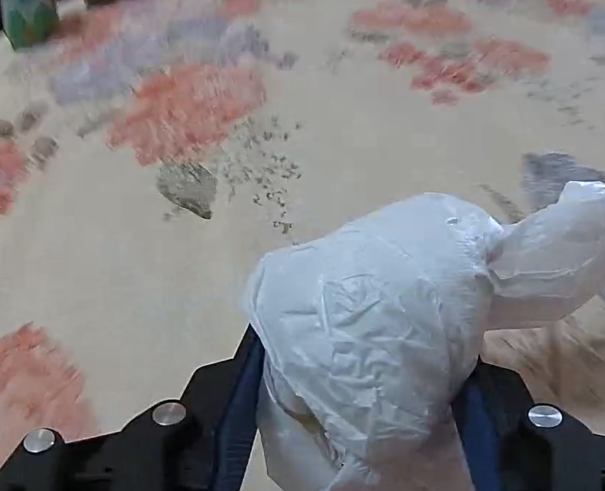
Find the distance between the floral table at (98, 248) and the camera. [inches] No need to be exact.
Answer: 8
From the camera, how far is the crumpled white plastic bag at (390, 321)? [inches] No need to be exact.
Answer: 4
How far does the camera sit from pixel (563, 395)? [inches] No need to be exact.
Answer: 5
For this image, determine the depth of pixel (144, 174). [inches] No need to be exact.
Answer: 10
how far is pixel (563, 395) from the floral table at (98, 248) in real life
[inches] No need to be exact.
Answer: 9
